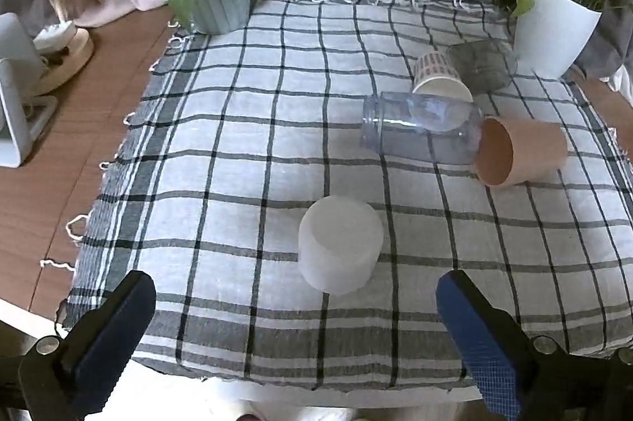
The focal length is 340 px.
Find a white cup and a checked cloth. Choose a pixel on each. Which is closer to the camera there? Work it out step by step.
White cup: at (341, 231), depth ≈ 24.3 cm
Checked cloth: at (245, 123), depth ≈ 39.0 cm
Compare the depths: 24.3 < 39.0
Answer: white cup
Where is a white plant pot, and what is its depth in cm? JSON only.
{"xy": [552, 32], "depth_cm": 38.5}
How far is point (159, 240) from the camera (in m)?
0.31
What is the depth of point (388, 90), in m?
0.42
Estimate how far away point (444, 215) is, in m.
0.31
